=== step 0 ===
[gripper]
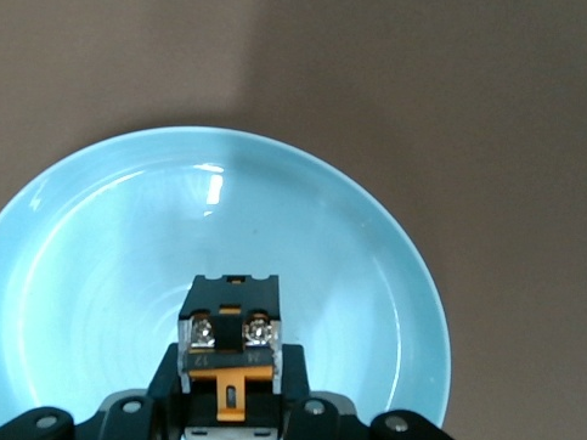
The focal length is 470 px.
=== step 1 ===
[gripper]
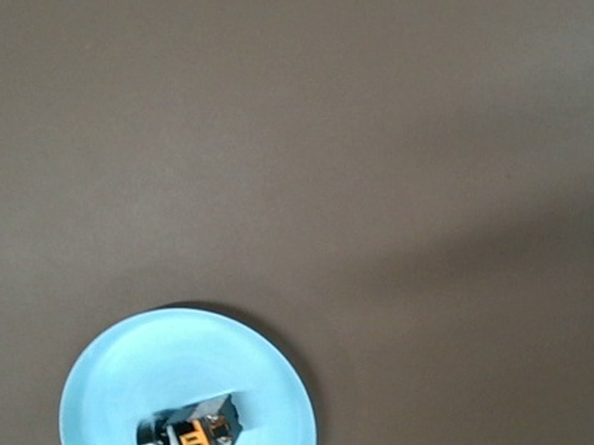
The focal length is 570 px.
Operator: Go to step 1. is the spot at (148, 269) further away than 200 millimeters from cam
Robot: yes
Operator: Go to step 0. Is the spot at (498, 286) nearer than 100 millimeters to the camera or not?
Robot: no
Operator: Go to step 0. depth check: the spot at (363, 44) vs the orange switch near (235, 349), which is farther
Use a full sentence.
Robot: Between the orange switch near (235, 349) and the spot at (363, 44), the one that lies farther from the camera is the spot at (363, 44).
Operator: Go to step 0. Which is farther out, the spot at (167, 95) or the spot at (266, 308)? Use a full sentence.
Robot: Of the spot at (167, 95) and the spot at (266, 308), the one with the larger depth is the spot at (167, 95).
